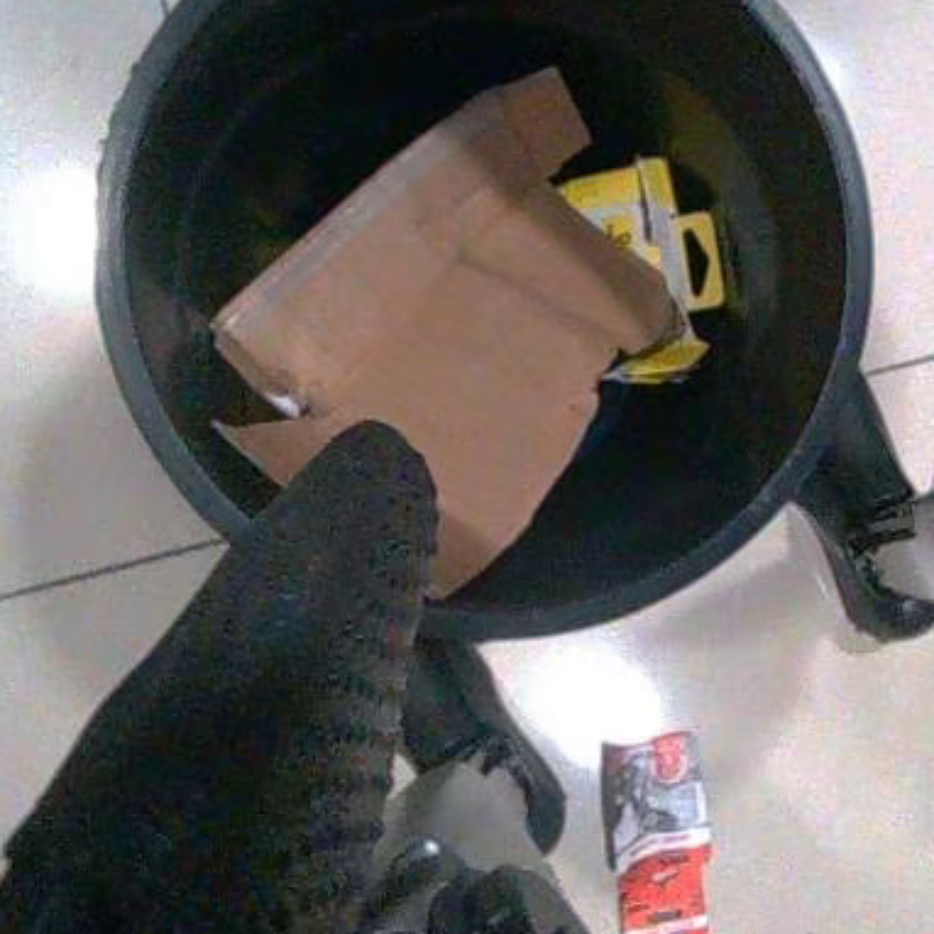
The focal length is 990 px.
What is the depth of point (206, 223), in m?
0.370
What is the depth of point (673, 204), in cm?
45.1
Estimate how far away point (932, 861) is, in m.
0.602
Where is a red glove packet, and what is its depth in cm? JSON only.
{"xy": [654, 783], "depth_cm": 57.0}
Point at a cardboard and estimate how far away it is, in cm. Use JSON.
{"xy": [458, 311], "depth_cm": 41.0}
